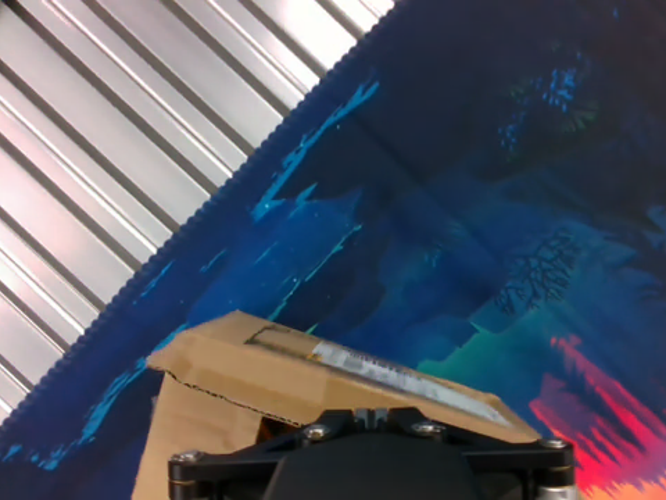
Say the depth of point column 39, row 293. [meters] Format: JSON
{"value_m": 0.482}
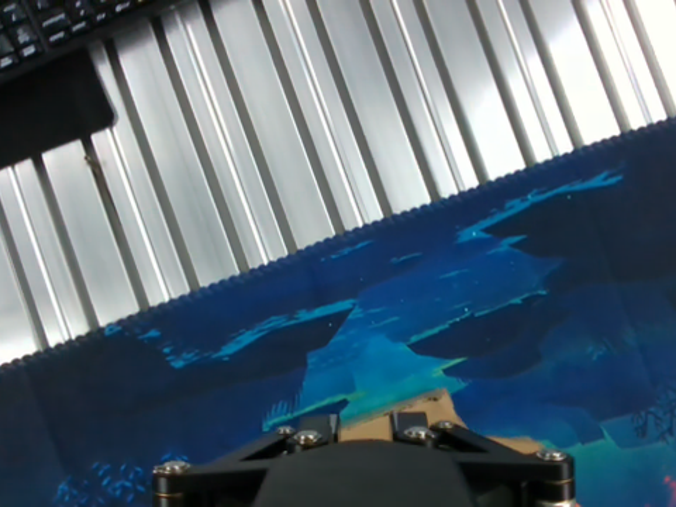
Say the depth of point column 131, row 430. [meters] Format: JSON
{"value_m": 0.485}
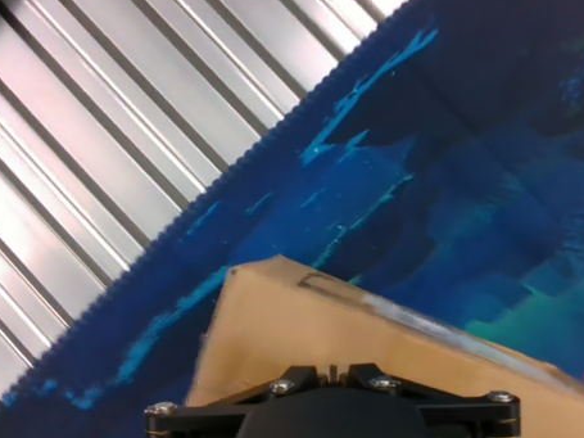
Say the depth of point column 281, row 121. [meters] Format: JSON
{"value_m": 0.428}
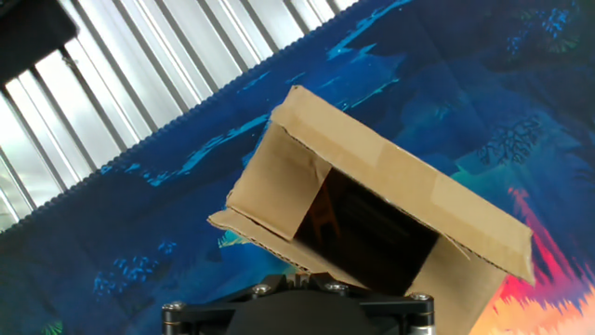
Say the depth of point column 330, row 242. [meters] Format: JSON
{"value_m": 0.435}
